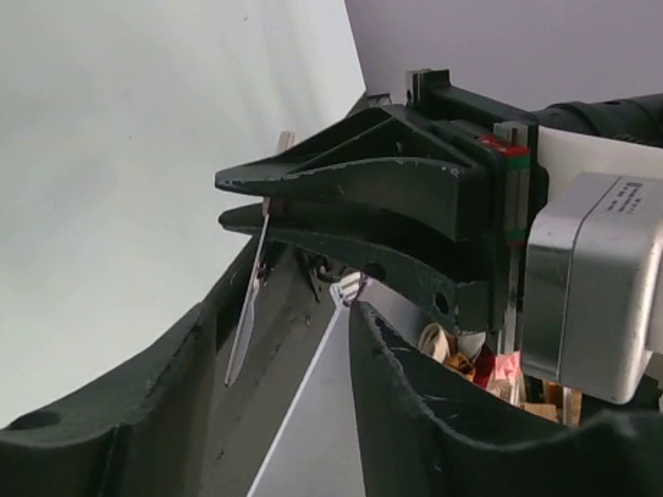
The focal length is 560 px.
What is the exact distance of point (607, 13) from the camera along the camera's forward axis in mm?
732

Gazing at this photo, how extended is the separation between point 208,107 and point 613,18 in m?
0.565

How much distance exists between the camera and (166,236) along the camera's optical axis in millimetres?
391

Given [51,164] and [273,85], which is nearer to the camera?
[51,164]

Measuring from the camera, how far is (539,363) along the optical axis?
14.0 centimetres

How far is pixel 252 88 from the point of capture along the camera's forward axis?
0.512 m

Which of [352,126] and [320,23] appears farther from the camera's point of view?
[320,23]

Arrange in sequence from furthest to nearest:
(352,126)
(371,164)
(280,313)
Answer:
(280,313), (352,126), (371,164)

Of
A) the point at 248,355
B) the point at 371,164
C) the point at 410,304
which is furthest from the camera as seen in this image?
the point at 410,304

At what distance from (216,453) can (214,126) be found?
259 millimetres

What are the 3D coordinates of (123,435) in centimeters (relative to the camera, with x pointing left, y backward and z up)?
(2.4, -6.4, -2.2)

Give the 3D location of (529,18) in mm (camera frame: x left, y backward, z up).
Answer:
(-260, -760, 304)

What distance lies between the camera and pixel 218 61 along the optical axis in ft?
1.517

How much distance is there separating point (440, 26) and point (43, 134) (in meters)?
0.635

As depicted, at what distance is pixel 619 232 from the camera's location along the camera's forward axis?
0.120 m

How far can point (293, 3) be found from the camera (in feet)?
1.965

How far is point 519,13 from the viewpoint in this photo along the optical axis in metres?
0.761

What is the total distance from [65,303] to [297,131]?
1.125 feet

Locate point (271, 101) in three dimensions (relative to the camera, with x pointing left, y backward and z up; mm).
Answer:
(59, -543, 143)

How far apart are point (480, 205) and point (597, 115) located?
6.7cm

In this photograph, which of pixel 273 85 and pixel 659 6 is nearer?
pixel 273 85

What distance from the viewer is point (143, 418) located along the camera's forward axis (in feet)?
0.242

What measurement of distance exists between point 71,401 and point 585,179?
12.9 centimetres
